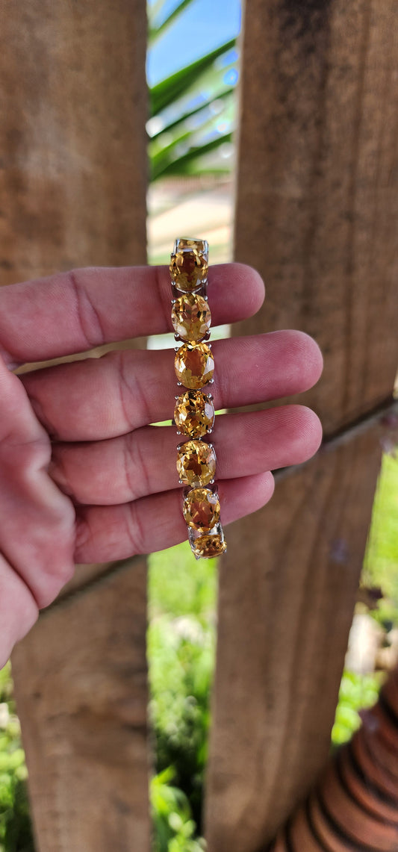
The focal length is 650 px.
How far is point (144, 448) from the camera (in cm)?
17.5
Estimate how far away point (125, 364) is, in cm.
16.8
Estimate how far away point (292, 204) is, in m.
0.18
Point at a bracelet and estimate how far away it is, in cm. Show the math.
Position in the image: (195, 397)
Opposite edges: (187, 239), (203, 558)
Size in pixels = √((203 - 187)² + (558 - 239)²) = 319 px
True size ≈ 7.8 cm
Distance = focal length · true size / size in pixels = 650 · 7.8 / 319 = 15.9 cm
